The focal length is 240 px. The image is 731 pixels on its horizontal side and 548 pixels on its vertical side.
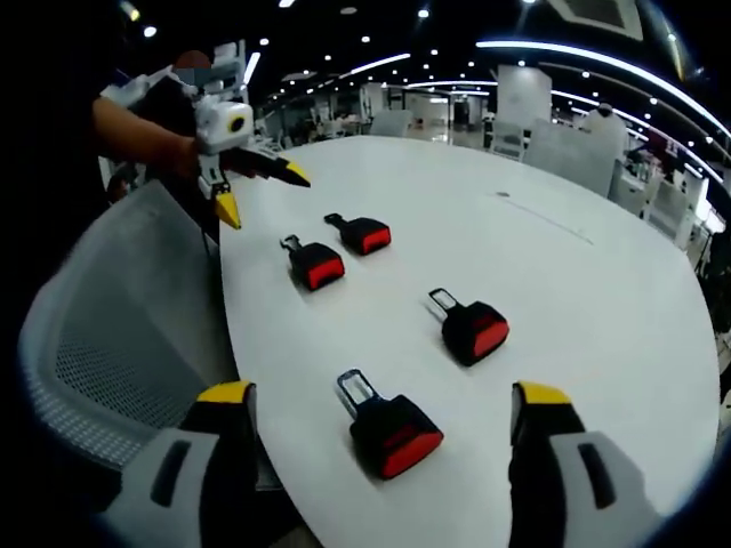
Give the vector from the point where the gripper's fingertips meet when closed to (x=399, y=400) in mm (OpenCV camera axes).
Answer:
(13, 18, 20)

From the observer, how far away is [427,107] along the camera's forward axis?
15.609 feet

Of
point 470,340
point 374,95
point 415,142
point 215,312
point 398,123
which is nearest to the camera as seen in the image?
point 470,340

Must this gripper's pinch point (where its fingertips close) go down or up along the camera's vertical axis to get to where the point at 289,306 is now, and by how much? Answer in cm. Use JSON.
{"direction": "up", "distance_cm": 3.2}

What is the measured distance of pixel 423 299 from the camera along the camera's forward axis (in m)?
0.254

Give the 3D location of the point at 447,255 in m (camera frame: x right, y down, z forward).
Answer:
(0.099, -0.034, 0.316)

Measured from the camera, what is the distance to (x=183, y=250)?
281 millimetres

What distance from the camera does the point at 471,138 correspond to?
441.4 centimetres

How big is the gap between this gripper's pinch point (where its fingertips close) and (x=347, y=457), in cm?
6.8

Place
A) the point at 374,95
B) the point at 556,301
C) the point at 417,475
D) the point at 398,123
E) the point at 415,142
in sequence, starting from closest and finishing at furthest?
the point at 417,475 → the point at 556,301 → the point at 415,142 → the point at 398,123 → the point at 374,95

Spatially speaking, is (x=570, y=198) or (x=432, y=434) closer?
(x=432, y=434)

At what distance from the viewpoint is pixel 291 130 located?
506.6cm

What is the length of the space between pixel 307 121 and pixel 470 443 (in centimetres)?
671.5

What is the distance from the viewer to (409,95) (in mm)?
4693

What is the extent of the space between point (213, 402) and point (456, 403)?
0.539ft

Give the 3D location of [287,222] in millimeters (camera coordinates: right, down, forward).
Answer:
(-167, -113, 436)

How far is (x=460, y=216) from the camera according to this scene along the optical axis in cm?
40.9

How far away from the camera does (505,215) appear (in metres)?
0.417

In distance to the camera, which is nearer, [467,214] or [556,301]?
[556,301]

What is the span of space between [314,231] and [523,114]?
4.919 meters

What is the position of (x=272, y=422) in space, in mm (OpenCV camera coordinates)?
(-81, 114, 156)

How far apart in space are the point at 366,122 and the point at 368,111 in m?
0.739

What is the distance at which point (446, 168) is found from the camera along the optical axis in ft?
2.317

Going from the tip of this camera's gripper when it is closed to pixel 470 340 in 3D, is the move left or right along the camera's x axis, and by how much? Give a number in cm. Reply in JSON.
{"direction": "right", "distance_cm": 7.3}

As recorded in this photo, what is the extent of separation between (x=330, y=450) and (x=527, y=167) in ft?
3.809

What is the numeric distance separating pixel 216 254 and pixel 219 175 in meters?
0.201

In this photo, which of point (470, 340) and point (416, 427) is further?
point (470, 340)
